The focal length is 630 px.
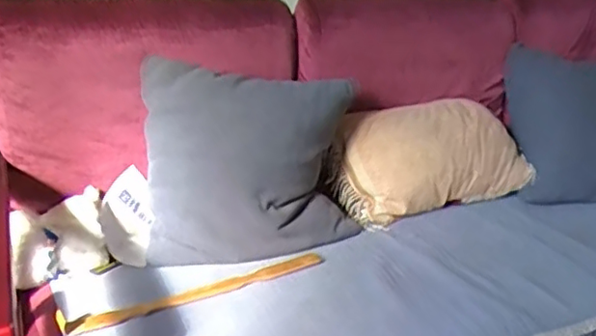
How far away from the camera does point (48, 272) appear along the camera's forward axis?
43.34 inches

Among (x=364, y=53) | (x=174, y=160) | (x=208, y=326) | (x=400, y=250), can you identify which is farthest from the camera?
(x=364, y=53)

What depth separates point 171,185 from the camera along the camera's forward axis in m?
1.102

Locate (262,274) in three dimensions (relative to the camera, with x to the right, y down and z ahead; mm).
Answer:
(-64, 192, 1130)

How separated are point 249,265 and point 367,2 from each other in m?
0.598

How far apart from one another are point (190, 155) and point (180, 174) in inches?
1.42

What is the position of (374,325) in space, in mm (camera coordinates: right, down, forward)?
(120, 246, 977)

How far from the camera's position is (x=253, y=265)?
115.1 cm

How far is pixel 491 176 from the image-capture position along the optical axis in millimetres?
1402

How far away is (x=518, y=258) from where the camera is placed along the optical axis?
1218 mm

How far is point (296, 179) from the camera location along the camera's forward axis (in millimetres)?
1186

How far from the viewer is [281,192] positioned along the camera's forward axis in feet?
3.830

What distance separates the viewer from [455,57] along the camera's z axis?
1.493 meters

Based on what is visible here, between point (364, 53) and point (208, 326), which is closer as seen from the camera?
point (208, 326)

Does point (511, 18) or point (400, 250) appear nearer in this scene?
point (400, 250)

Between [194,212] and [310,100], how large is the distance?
287 millimetres

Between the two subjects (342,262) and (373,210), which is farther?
(373,210)

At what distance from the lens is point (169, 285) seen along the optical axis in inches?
44.27

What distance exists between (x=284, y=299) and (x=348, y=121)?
1.550 feet

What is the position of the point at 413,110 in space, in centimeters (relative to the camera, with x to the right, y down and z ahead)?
(25.7, -12.8, 139.9)

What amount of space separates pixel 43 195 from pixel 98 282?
0.644 feet

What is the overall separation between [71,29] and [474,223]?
86.9 centimetres

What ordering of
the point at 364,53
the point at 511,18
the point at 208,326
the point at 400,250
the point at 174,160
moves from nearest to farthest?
the point at 208,326, the point at 174,160, the point at 400,250, the point at 364,53, the point at 511,18
